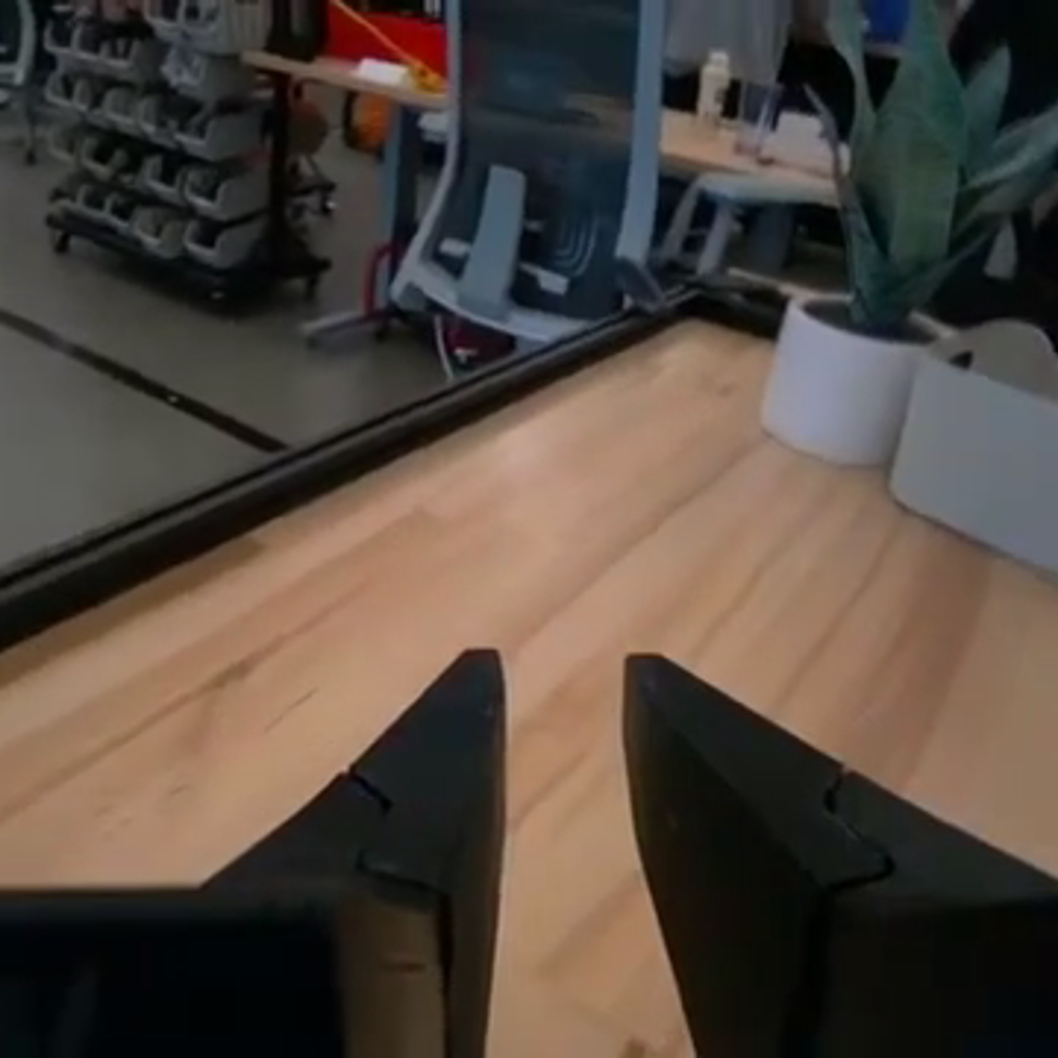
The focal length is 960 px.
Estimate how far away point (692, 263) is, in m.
1.85
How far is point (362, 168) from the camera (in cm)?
413.4
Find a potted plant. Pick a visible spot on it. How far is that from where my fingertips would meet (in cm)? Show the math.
Where the fingertips would meet: at (566, 705), depth ≈ 11.0 cm
Potted plant: at (944, 171), depth ≈ 49.6 cm
Ahead = object depth - fingertip depth = 49.6 - 11.0 = 38.6 cm
Right of the fingertips ≈ 23.5 cm
Down from the fingertips ≈ -21.2 cm
Straight-line distance = sqrt(ahead^2 + right^2 + down^2) = sqrt(38.6^2 + 23.5^2 + (-21.2)^2) = 49.9 cm
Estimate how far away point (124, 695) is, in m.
0.33
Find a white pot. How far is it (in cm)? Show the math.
Pixel: (839, 386)
Edges: (817, 454), (855, 333)
Size in pixels = sqrt((855 - 817)^2 + (454 - 333)^2) = 127 px
Actual size ≈ 7.3 cm
Distance = focal length * actual size / size in pixels = 960 * 7.3 / 127 = 55.2 cm
